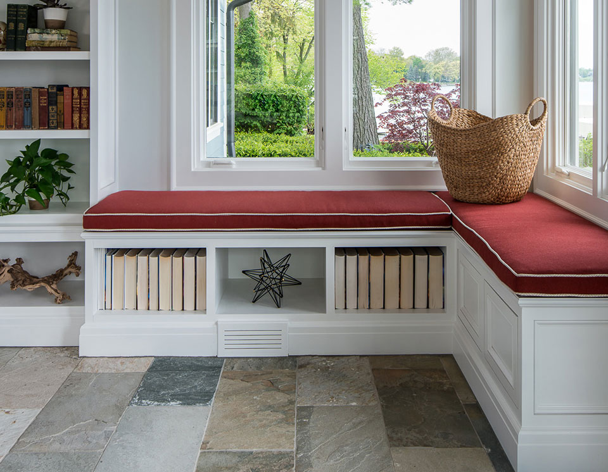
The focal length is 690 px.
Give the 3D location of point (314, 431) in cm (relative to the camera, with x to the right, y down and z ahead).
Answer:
(4, 66, 234)

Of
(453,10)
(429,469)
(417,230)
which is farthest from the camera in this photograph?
(453,10)

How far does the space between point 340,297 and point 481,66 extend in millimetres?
1403

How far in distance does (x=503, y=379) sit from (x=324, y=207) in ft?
3.65

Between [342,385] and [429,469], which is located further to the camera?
[342,385]

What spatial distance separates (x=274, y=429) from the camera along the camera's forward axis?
2355mm

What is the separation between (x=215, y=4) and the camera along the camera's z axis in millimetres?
3586

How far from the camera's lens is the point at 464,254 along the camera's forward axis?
9.45 ft

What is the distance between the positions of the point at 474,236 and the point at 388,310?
0.67m

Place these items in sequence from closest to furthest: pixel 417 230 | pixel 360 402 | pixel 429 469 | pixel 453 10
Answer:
pixel 429 469 < pixel 360 402 < pixel 417 230 < pixel 453 10

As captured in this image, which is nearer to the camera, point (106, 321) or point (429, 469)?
point (429, 469)

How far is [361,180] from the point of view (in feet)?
11.8

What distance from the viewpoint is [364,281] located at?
3117mm

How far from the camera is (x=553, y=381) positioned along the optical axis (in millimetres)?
2059

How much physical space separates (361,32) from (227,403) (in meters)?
2.06

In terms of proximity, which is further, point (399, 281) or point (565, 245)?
point (399, 281)

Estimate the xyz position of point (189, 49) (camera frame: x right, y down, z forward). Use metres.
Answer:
(-0.59, -0.96, 3.53)

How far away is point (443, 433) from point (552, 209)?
117 centimetres

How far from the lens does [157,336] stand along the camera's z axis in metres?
3.05

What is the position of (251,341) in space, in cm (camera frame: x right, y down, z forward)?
(-23, 47, 304)

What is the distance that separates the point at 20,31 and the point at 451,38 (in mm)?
2136

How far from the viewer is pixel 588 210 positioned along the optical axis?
2775 millimetres

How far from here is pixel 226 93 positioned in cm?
365
